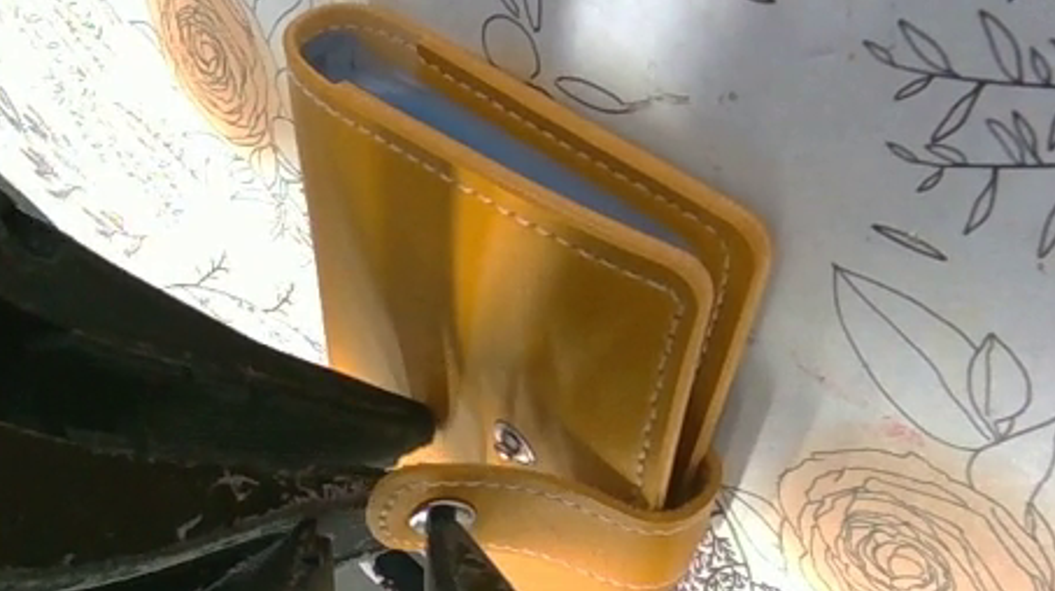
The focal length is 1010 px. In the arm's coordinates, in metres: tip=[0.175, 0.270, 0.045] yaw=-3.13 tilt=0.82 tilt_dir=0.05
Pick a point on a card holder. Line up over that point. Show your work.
Card holder: pixel (543, 273)
Spot straight below the gripper: (384, 530)
Gap right in the image ≈ 0.003 m
Gap up in the image ≈ 0.039 m
Image right, in the arm's axes = (cos(yaw), sin(yaw)) = (cos(-3.13), sin(-3.13)) = (-1.000, -0.012)
Image up, in the arm's axes = (-sin(yaw), cos(yaw)) = (0.012, -1.000)
Move = gap right × image right + gap up × image up = 0.003 × (-1.000, -0.012) + 0.039 × (0.012, -1.000) = (-0.003, -0.039) m
Target = tip + move = (0.175, 0.270) + (-0.003, -0.039) = (0.172, 0.231) m
Distance to move = √((-0.003)² + (-0.039)²) = 0.039 m
Lined up already (within 0.02 m)? 0.039 ≥ 0.02, so no
